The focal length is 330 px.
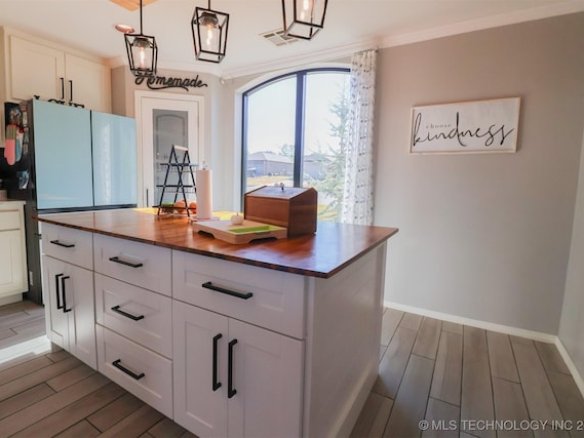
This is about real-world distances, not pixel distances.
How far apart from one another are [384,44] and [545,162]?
160cm

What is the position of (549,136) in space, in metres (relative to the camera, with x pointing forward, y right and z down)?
(2.41, 1.83, -0.58)

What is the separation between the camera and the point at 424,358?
2.20 m

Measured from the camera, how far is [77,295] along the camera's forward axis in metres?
1.75

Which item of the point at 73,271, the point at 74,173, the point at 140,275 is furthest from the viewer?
the point at 74,173

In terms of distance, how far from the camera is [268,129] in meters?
3.89

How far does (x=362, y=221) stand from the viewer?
9.87 feet

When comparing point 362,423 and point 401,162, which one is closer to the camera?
point 362,423

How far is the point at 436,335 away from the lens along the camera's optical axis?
255cm

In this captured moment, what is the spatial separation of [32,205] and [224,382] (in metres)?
2.60

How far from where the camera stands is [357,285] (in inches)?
57.8

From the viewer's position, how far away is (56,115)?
277 cm

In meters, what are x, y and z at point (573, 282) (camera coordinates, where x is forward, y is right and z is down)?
(2.27, 1.88, 0.43)

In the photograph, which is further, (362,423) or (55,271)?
(55,271)

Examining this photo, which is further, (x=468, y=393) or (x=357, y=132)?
(x=357, y=132)

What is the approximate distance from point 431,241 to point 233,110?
8.77 feet

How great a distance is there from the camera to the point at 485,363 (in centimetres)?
217

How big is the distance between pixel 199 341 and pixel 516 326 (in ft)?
8.28

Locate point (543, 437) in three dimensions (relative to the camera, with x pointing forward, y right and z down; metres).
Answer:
(1.56, 1.16, 1.01)

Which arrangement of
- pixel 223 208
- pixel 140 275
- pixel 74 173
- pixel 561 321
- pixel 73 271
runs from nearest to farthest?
pixel 140 275, pixel 73 271, pixel 561 321, pixel 74 173, pixel 223 208

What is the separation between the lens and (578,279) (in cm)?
218

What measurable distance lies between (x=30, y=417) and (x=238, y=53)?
3346mm

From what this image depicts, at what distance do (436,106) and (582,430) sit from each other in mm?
2242
